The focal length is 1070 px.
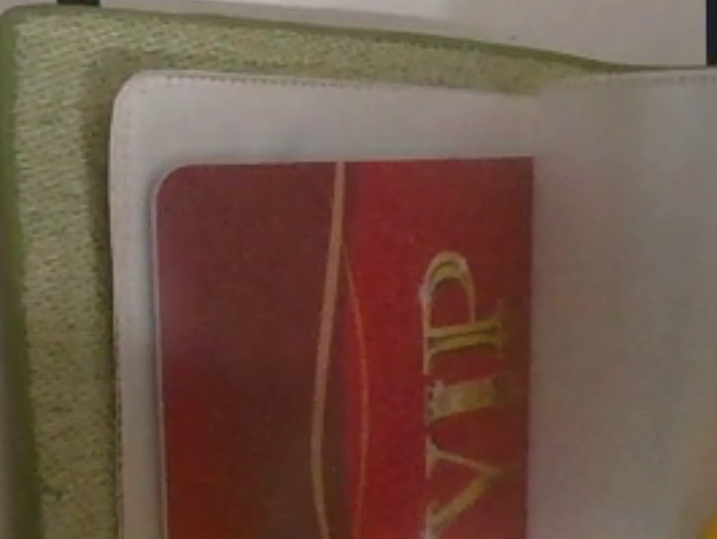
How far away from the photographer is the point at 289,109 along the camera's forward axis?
9.4 centimetres

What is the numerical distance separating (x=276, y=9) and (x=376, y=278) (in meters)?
0.027

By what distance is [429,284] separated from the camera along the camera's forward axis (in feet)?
0.347

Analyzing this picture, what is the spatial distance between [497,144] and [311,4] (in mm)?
25

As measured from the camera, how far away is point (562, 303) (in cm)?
11.9

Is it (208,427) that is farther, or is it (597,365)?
(597,365)

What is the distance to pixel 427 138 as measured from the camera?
0.106 m

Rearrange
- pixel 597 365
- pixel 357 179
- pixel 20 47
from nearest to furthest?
pixel 20 47 → pixel 357 179 → pixel 597 365

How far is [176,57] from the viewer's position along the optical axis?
0.287 feet

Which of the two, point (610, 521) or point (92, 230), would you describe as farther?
point (610, 521)

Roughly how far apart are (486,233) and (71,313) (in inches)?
1.85

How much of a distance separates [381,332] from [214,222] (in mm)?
21

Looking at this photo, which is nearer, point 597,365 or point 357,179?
point 357,179

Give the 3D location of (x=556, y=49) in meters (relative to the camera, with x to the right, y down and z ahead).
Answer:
(0.023, -0.026, 0.129)

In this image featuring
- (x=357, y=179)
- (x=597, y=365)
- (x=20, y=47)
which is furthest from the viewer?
(x=597, y=365)

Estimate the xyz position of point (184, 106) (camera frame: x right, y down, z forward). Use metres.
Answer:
(-0.014, -0.013, 0.087)

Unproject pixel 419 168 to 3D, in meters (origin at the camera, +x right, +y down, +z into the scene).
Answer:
(0.006, -0.010, 0.105)

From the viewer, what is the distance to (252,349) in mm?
92

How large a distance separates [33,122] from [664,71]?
0.299 feet

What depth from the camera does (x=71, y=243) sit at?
0.267 ft

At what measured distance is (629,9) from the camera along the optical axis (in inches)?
5.48

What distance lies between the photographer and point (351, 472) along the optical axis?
0.099 meters
